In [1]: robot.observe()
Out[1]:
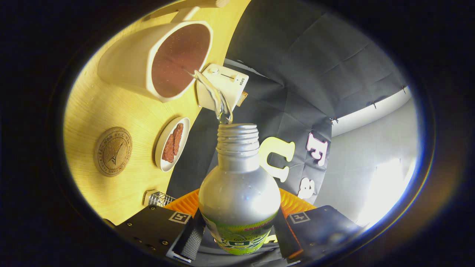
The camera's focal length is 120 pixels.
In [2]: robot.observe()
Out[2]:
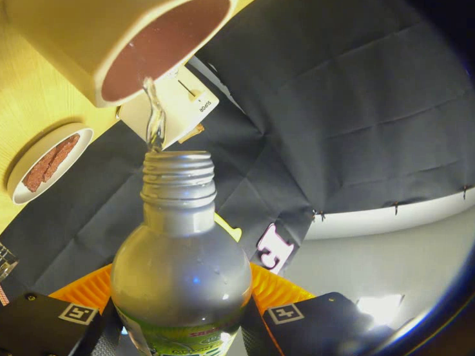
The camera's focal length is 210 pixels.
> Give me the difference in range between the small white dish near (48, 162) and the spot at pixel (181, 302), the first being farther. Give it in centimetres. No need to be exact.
About 15 centimetres.
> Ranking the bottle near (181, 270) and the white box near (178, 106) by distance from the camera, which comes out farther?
The white box.
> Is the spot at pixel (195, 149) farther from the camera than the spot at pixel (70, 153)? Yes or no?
Yes.
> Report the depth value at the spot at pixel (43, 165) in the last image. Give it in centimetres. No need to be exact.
About 21 centimetres.
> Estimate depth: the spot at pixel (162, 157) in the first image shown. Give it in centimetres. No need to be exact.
About 28 centimetres.
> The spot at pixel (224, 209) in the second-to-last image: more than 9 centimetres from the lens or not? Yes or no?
No.
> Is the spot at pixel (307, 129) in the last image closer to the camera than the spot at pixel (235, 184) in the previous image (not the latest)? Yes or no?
No.
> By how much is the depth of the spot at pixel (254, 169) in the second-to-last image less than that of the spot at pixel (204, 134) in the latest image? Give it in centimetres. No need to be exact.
77 centimetres.
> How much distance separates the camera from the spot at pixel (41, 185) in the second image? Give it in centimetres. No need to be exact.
About 24 centimetres.
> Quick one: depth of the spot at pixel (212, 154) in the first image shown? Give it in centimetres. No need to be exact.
About 66 centimetres.
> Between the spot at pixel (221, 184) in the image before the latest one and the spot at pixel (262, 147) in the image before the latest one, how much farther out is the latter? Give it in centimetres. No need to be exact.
About 70 centimetres.
